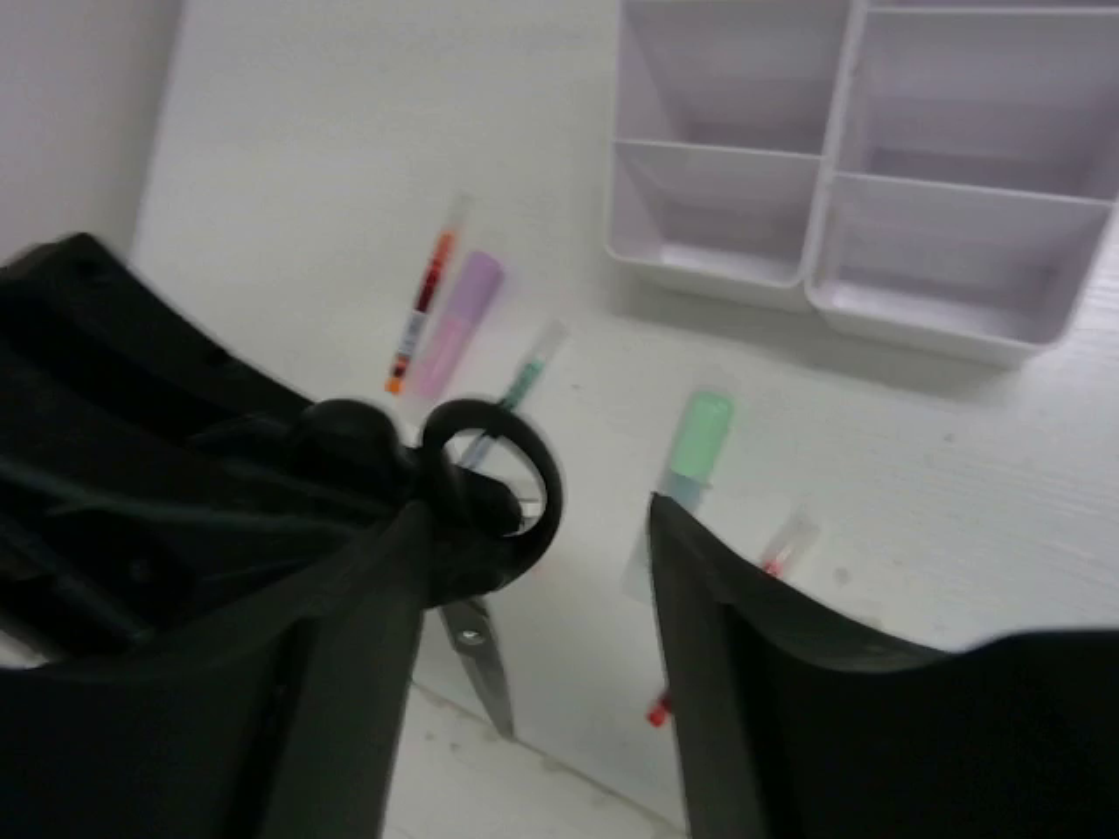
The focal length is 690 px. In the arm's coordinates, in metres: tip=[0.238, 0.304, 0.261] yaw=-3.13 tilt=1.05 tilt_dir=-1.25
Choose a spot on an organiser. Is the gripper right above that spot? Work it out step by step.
Organiser: at (969, 105)
Where the gripper would land: (772, 496)
Offset right in the picture ≈ 0.097 m
Offset up in the picture ≈ 0.158 m
Picture right, in the arm's axes = (cos(yaw), sin(yaw)) = (cos(-3.13), sin(-3.13)) = (-1.000, -0.012)
Picture up, in the arm's axes = (-sin(yaw), cos(yaw)) = (0.012, -1.000)
Move = offset right × picture right + offset up × picture up = 0.097 × (-1.000, -0.012) + 0.158 × (0.012, -1.000) = (-0.095, -0.159) m
Goal = tip + move = (0.238, 0.304) + (-0.095, -0.159) = (0.143, 0.145) m
Distance to move = √((-0.095)² + (-0.159)²) = 0.185 m
Lined up (within 0.02 m)? 0.185 ≥ 0.02, so no
